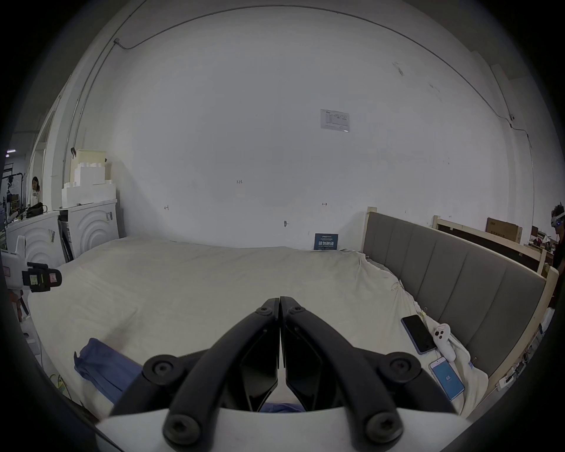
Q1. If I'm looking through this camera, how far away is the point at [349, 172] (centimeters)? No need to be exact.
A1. About 111 cm

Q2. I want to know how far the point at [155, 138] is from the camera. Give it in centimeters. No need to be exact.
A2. About 104 cm

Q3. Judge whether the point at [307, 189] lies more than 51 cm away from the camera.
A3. Yes

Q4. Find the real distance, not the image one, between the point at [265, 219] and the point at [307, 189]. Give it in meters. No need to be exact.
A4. About 0.36 m

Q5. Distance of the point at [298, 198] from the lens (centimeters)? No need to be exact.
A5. About 115 cm

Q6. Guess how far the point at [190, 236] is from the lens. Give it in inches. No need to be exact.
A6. About 48 in

